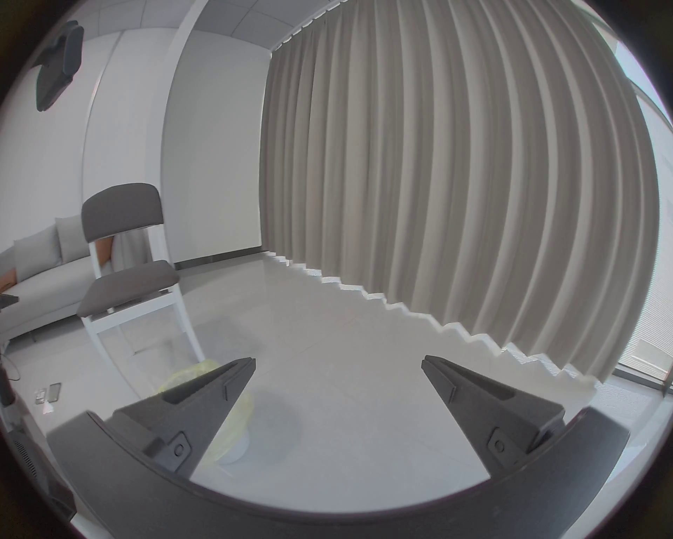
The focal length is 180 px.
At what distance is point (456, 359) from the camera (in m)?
0.667
